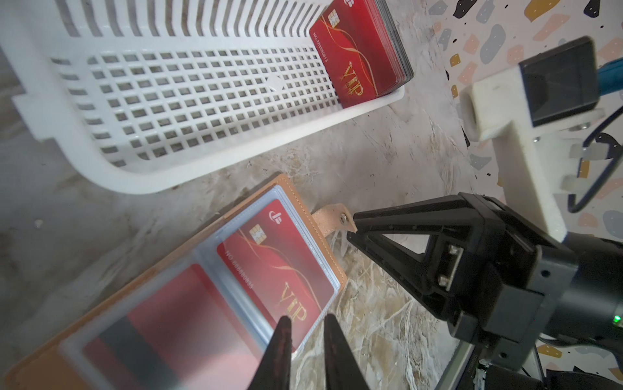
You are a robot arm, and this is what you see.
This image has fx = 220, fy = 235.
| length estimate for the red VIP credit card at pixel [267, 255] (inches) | 3.2 |
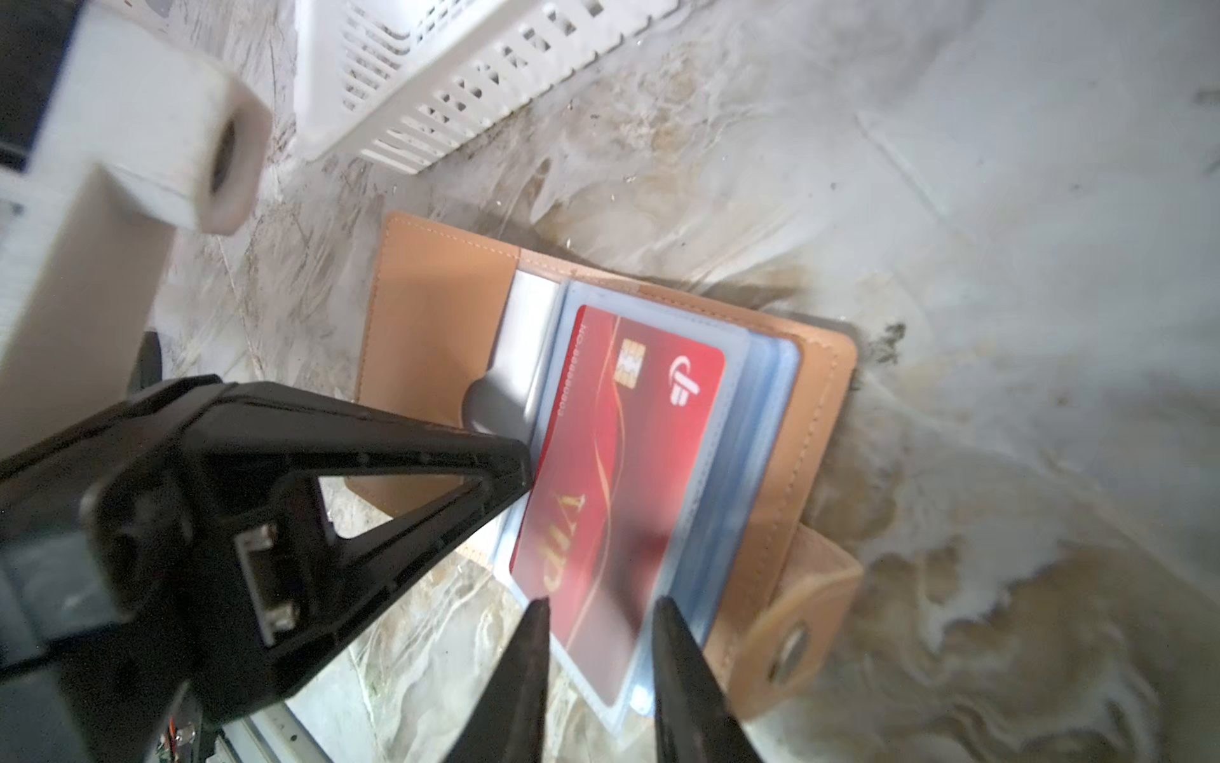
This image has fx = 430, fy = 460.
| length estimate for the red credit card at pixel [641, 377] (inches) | 3.3 |
